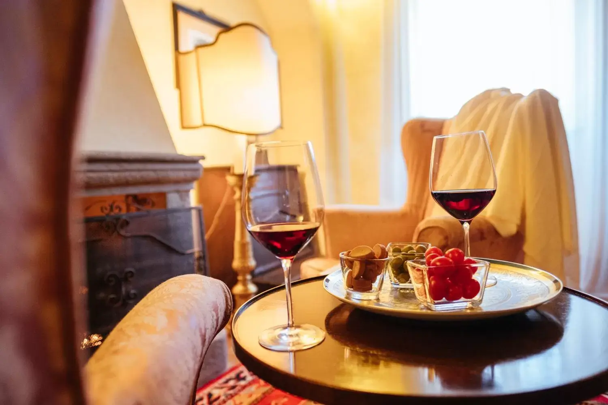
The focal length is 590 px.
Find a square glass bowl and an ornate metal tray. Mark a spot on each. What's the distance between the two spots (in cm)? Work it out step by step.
Square glass bowl: at (440, 272), depth ≈ 69.4 cm
Ornate metal tray: at (494, 302), depth ≈ 73.5 cm
Difference in the image plane ≈ 8.7 cm
Depth difference = 73.5 - 69.4 = 4.1 cm
Total distance = sqrt(difference in the image plane^2 + depth difference^2) = sqrt(8.7^2 + 4.1^2) = 9.6 cm
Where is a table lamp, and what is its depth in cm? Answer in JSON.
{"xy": [232, 109], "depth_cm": 183.2}
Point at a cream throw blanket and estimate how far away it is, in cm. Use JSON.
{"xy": [524, 174], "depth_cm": 154.0}
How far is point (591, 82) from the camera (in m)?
2.304
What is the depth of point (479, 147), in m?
0.925
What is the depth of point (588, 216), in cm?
236.5
